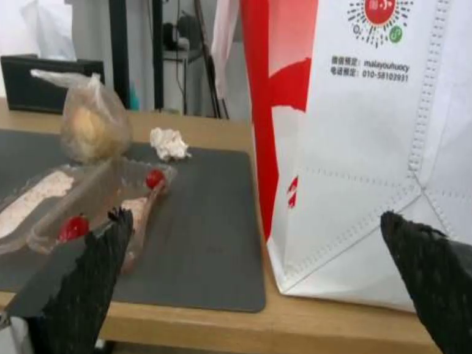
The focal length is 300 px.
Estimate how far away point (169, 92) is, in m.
1.895
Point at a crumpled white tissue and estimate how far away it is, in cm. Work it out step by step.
Pixel: (168, 144)
Edges: (150, 146), (184, 141)
Size in the image = √((184 - 150)² + (146 - 141)²) = 34 px
Physical size ≈ 6.8 cm
Depth = focal length · physical size / size in the image = 300 · 6.8 / 34 = 60.0 cm
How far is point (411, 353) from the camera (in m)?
0.252
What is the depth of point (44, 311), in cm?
7.4
